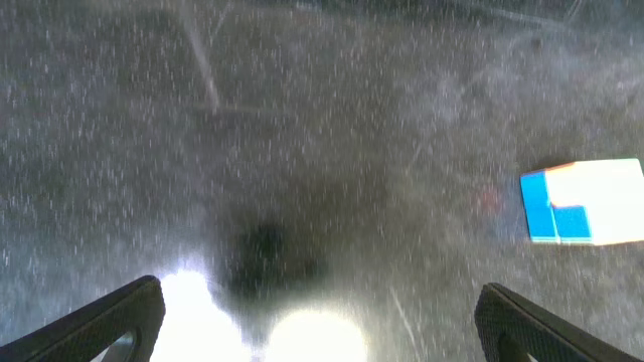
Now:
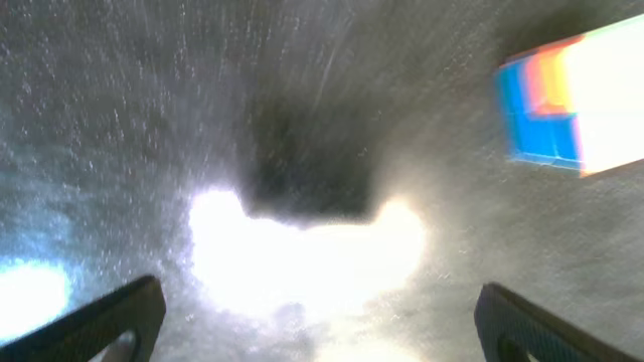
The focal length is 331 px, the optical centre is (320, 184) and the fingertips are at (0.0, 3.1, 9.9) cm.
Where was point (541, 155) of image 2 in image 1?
[548, 237]
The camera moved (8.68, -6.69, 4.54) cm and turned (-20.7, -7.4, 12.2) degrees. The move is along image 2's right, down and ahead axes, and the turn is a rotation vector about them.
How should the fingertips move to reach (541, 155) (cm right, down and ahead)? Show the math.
Match in image 1: (548, 237)
Lens distortion: small
With the camera's turn undone = (548, 237) rotated by (20.7, 7.4, -12.2) degrees = (621, 53)
Disparity in y = 53 − 155 = -102 px
Pixels from centre = 53 − 184 = -131 px
Depth = (focal length × move down − pixels from centre × move ahead) ÷ disparity = (331 × (-6.69) − (-131) × 4.54) ÷ (-102) = (-2214.39 − (-594.74)) ÷ (-102) = -1619.65 ÷ (-102) = 15.9 cm
Right of the camera ≈ 10.8 cm
Down from the camera ≈ -1.4 cm
From the fingertips = (right, down, depth) − fingertips = (10.8, -1.4, 15.9) − (0.0, 3.1, 9.9) = (10.8, -4.5, 6.0) cm
Between the fingers? no
